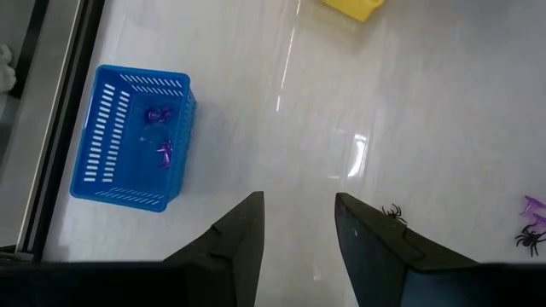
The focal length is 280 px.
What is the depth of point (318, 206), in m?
0.329
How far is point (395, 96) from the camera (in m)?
0.334
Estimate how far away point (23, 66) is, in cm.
136.1
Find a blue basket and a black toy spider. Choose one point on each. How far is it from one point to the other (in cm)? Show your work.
Blue basket: pixel (120, 177), depth: about 34.9 cm
Black toy spider: pixel (530, 237), depth: about 30.4 cm
Gap in the image plane: about 48.4 cm
Depth gap = 34.9 - 30.4 = 4.5 cm
Total distance = sqrt(gap in the image plane^2 + depth gap^2) = sqrt(48.4^2 + 4.5^2) = 48.6 cm
